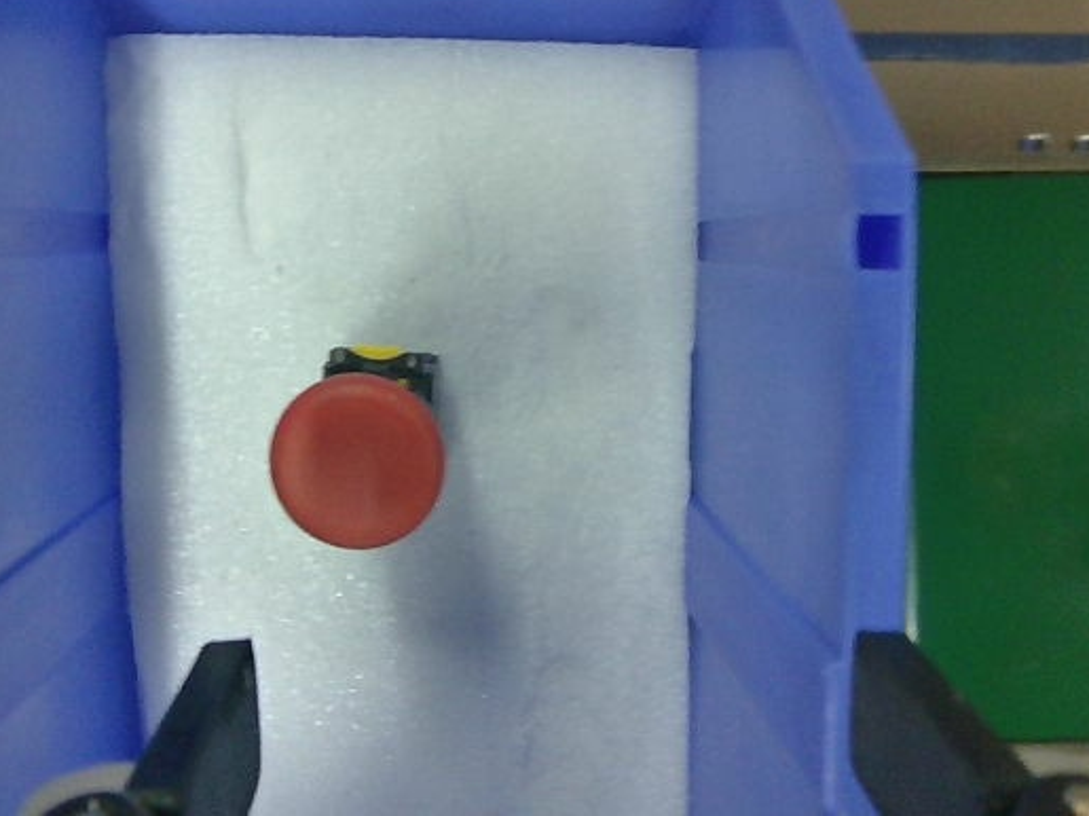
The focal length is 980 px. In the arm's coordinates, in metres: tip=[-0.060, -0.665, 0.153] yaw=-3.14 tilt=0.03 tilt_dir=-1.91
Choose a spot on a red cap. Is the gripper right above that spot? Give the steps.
Red cap: at (360, 457)
Going straight down, the gripper lands at: (510, 480)
Offset right in the picture ≈ -0.036 m
Offset up in the picture ≈ 0.024 m
Picture right, in the arm's axes = (cos(yaw), sin(yaw)) = (cos(-3.14), sin(-3.14)) = (-1.000, -0.002)
Picture up, in the arm's axes = (-sin(yaw), cos(yaw)) = (0.002, -1.000)
Move = offset right × picture right + offset up × picture up = -0.036 × (-1.000, -0.002) + 0.024 × (0.002, -1.000) = (0.036, -0.024) m
New position = tip + move = (-0.060, -0.665) + (0.036, -0.024) = (-0.024, -0.689) m
Length of the move = √(0.036² + (-0.024)²) = 0.043 m
Lined up (within 0.02 m)? 0.043 ≥ 0.02, so no
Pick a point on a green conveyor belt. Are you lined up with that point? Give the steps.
Green conveyor belt: at (1026, 557)
Going straight down, the gripper lands at: (510, 480)
Offset right in the picture ≈ 0.132 m
Offset up in the picture ≈ -0.013 m
Picture right, in the arm's axes = (cos(yaw), sin(yaw)) = (cos(-3.14), sin(-3.14)) = (-1.000, -0.002)
Picture up, in the arm's axes = (-sin(yaw), cos(yaw)) = (0.002, -1.000)
Move = offset right × picture right + offset up × picture up = 0.132 × (-1.000, -0.002) + (-0.013) × (0.002, -1.000) = (-0.132, 0.013) m
New position = tip + move = (-0.060, -0.665) + (-0.132, 0.013) = (-0.192, -0.652) m
Length of the move = √((-0.132)² + 0.013²) = 0.133 m
Lined up (within 0.02 m)? 0.133 ≥ 0.02, so no
